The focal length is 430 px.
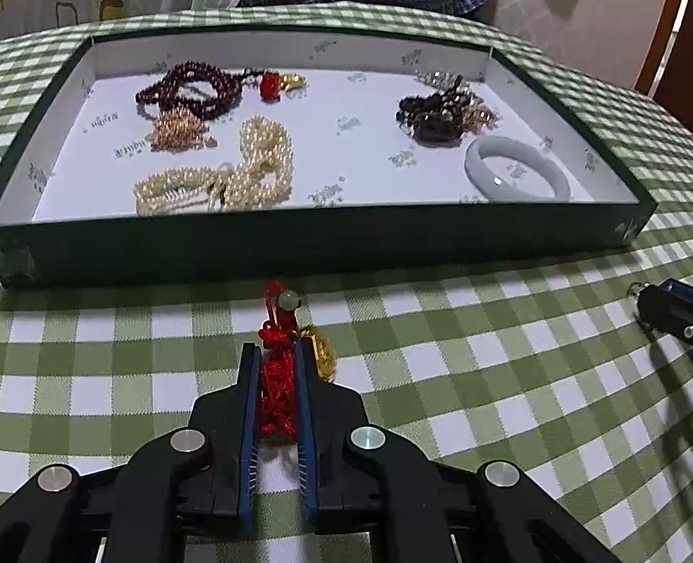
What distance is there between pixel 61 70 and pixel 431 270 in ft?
0.778

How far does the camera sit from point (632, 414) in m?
0.152

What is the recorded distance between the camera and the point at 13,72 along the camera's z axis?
261 mm

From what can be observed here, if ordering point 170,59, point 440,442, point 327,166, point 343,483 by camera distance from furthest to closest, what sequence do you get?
1. point 170,59
2. point 327,166
3. point 440,442
4. point 343,483

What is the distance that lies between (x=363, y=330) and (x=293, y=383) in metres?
0.054

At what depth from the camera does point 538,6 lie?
4.480ft

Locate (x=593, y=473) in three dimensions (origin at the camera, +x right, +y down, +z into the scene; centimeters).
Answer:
(9.6, 7.3, 13.3)

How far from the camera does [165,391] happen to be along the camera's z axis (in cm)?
12.9

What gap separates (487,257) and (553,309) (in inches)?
1.58

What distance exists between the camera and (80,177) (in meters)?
0.183

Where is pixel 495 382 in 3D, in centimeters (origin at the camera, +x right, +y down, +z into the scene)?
(5.7, 3.8, 15.4)

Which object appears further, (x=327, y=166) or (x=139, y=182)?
(x=327, y=166)

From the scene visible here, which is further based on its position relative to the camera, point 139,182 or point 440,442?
point 139,182

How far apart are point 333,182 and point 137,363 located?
0.420ft

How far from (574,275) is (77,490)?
221 mm

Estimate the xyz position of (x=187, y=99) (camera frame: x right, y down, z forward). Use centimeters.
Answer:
(-9.1, -10.7, 22.6)

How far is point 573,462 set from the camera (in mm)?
136

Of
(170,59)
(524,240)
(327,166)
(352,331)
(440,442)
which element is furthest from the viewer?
(170,59)

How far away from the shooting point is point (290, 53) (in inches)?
11.39

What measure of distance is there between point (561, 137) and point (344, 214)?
216 mm

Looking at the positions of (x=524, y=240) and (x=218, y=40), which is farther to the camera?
(x=218, y=40)

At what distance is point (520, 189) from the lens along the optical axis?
0.782 feet

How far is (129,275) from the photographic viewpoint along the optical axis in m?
0.146
